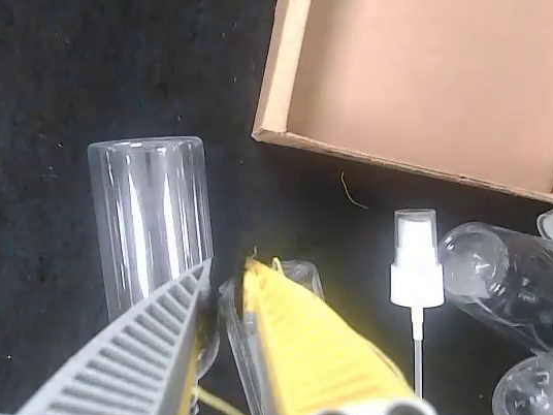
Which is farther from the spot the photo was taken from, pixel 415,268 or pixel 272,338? Pixel 415,268.
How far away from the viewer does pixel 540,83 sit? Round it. Approx. 9 in.
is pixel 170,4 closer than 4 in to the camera No.
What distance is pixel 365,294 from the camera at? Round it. Approx. 9 in.
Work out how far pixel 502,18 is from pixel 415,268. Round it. Approx. 5 in.
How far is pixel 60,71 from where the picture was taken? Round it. Approx. 8 in.
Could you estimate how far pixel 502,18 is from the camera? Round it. Approx. 9 in.
